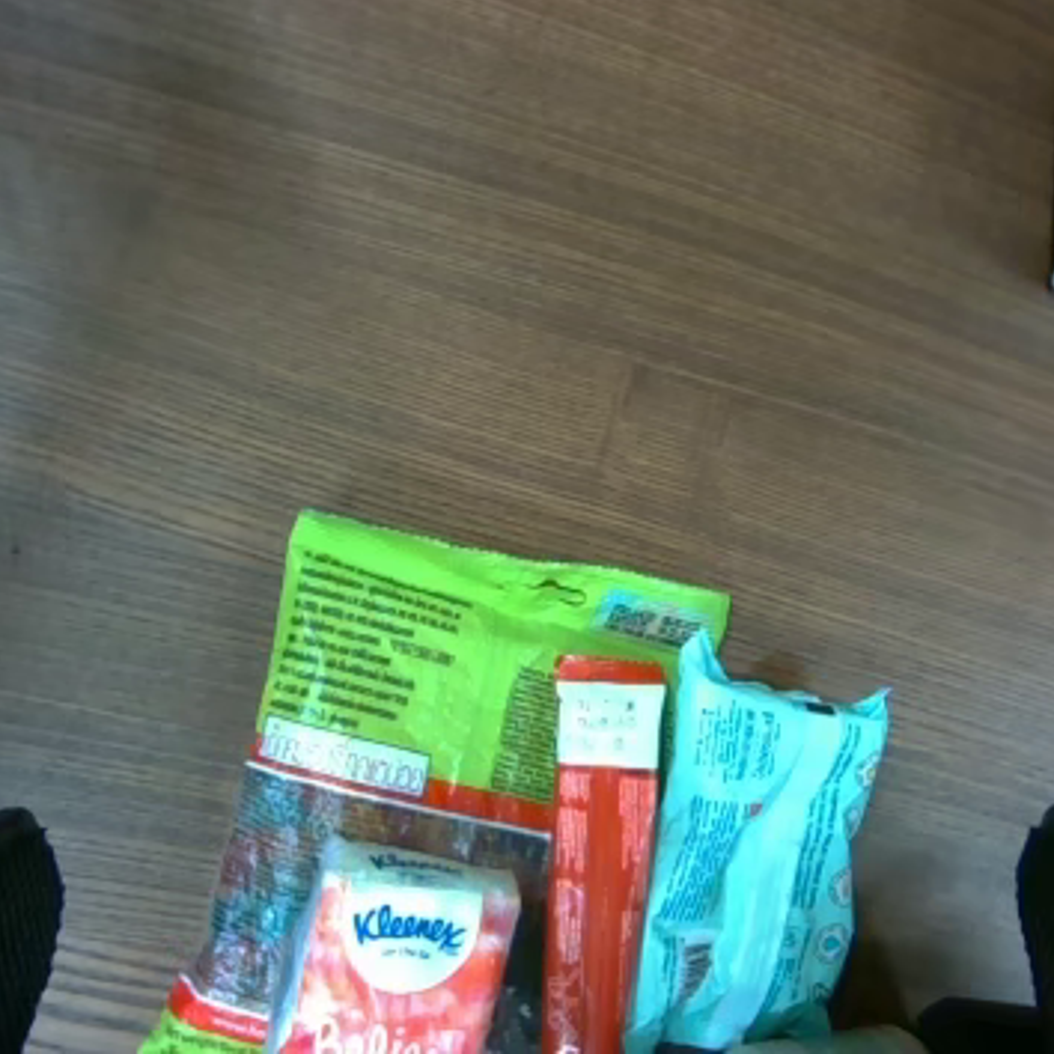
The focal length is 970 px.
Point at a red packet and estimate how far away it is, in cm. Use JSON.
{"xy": [611, 692], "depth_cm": 28.9}
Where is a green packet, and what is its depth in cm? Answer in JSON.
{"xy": [427, 623], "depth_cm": 28.7}
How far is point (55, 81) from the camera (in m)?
0.297
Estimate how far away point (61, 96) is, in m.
0.297
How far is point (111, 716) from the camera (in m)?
0.284
